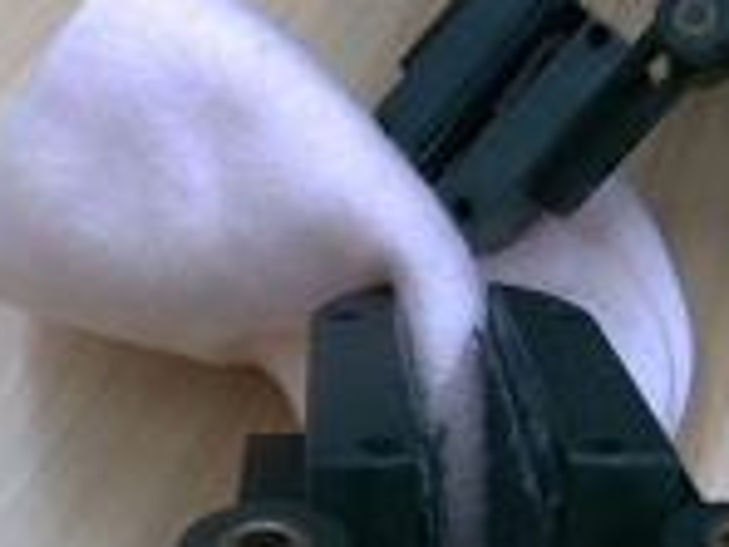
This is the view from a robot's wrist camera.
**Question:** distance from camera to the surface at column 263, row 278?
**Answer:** 11.4 cm.

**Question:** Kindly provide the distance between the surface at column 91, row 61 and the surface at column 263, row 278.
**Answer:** 2.7 cm.

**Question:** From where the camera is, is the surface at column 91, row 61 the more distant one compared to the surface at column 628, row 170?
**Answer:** No.

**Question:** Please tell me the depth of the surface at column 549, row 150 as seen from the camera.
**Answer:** 13.9 cm.

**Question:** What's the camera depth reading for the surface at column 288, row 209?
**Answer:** 10.3 cm.

